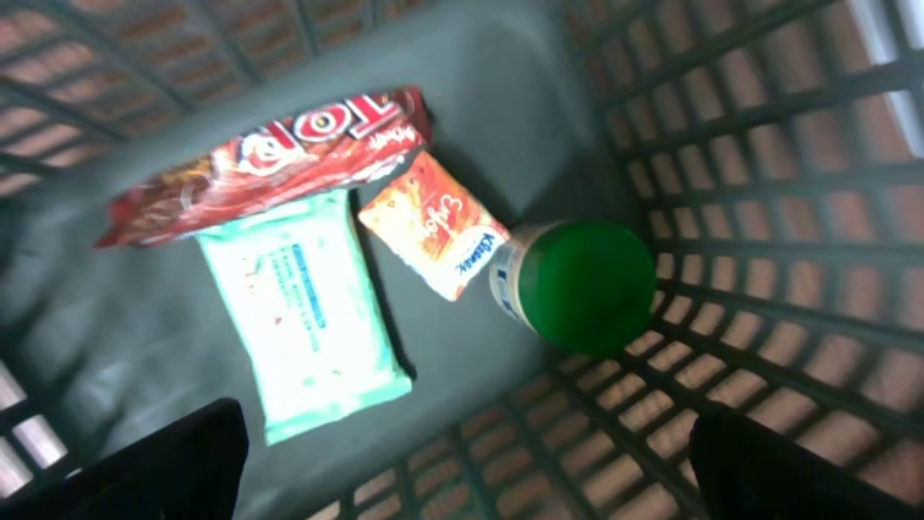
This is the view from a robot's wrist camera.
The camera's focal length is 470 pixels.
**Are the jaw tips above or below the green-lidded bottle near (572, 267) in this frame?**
Below

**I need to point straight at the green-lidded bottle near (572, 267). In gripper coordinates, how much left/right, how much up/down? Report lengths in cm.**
Right 5.2 cm / down 3.0 cm

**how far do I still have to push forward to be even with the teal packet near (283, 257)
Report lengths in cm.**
16.0 cm

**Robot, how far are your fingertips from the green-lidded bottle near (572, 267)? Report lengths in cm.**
14.3 cm

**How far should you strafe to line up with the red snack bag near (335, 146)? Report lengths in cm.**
Left 6.9 cm

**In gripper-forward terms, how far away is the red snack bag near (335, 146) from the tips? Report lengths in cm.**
18.1 cm

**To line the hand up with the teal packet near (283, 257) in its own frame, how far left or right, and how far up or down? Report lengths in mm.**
Left 99 mm / down 39 mm

